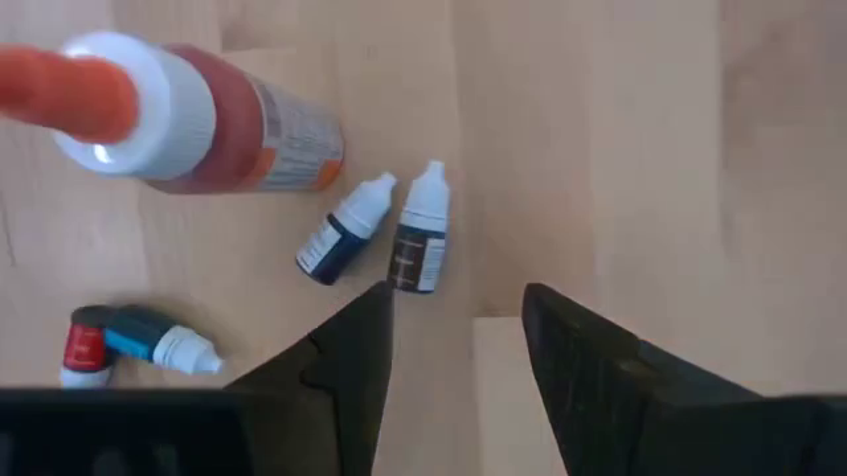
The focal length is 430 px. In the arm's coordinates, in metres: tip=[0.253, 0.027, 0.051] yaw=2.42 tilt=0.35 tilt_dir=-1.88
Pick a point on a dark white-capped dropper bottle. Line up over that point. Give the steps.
Dark white-capped dropper bottle: at (421, 229)
Spot straight below the gripper: (473, 277)
Gap right in the image: about -0.019 m
Gap up in the image: about 0.020 m
Image right, in the arm's axes = (cos(yaw), sin(yaw)) = (cos(2.42), sin(2.42)) = (-0.751, 0.661)
Image up, in the arm's axes = (-sin(yaw), cos(yaw)) = (-0.661, -0.751)
Move = gap right * image right + gap up * image up = -0.019 * (-0.751, 0.661) + 0.020 * (-0.661, -0.751) = (0.001, -0.028) m
Target = tip + move = (0.253, 0.027) + (0.001, -0.028) = (0.254, -0.001) m
Length of the move = sqrt(0.001^2 + (-0.028)^2) = 0.028 m
Already lined up (within 0.02 m)? 0.028 >= 0.02, so no
